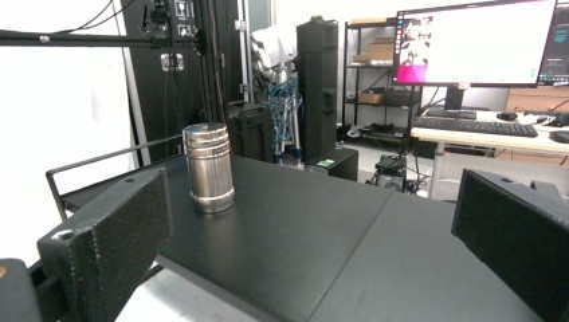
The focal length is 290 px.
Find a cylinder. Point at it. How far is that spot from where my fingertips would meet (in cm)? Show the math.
Where the fingertips would meet: at (307, 182), depth ≈ 11.2 cm
Cylinder: at (205, 137), depth ≈ 25.3 cm
Ahead = object depth - fingertip depth = 25.3 - 11.2 = 14.1 cm
Right of the fingertips ≈ -7.6 cm
Down from the fingertips ≈ -2.9 cm
Total distance = sqrt(ahead^2 + right^2 + down^2) = sqrt(14.1^2 + (-7.6)^2 + (-2.9)^2) = 16.3 cm
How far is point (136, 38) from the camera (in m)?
1.092
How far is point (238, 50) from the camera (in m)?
2.315
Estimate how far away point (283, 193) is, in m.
0.311
